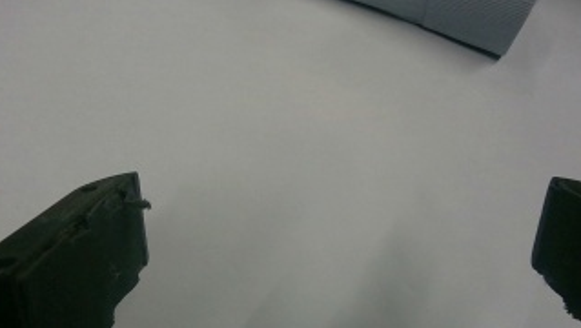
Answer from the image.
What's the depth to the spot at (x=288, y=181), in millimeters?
175 mm

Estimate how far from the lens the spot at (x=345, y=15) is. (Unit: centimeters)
25.6 cm

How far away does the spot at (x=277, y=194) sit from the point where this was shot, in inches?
6.7 in

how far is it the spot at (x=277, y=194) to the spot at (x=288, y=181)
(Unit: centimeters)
0.8 cm

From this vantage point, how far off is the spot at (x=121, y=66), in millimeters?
209 mm

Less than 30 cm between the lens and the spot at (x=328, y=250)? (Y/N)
Y

